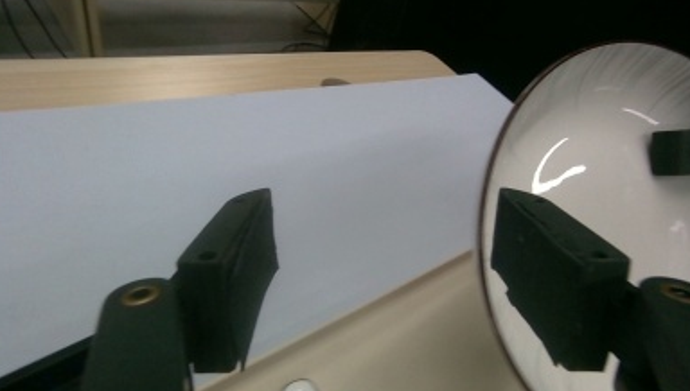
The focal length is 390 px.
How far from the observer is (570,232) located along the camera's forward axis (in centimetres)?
7.7

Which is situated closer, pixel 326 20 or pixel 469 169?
pixel 469 169

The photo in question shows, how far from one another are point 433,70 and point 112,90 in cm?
44.8

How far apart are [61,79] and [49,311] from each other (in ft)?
0.761

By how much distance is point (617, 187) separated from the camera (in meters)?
0.209

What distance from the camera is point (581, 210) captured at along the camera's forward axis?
0.205 meters

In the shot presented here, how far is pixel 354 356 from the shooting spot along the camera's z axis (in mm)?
229

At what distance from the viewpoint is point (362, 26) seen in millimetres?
1439

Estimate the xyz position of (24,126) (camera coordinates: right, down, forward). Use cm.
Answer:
(-22.3, -4.8, 26.7)

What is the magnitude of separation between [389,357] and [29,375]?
0.678ft

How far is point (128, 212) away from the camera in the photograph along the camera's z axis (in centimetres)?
24.9

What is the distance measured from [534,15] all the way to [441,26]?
334mm

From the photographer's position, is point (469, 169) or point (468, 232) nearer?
point (468, 232)

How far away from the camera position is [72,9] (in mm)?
1163

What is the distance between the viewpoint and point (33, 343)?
0.186 m

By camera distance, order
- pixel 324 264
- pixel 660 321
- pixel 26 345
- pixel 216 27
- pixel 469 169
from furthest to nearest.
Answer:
pixel 216 27, pixel 469 169, pixel 324 264, pixel 26 345, pixel 660 321

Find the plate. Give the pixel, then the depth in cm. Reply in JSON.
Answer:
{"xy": [593, 130], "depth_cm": 20.5}

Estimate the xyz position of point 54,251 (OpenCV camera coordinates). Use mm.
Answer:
(-163, 32, 217)
